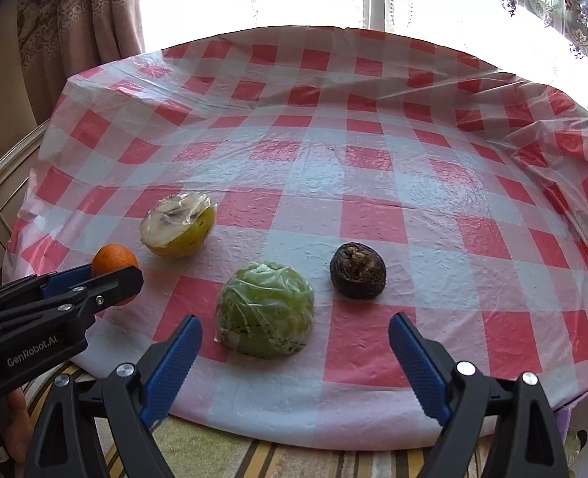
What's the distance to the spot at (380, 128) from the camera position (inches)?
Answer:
About 14.2 inches
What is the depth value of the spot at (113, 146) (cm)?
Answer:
About 32.1 centimetres
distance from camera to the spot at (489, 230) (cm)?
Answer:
About 20.1 centimetres
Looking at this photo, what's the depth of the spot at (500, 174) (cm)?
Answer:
About 28.1 centimetres
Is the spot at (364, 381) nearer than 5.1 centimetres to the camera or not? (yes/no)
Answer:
No
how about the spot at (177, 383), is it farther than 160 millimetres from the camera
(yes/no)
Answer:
No
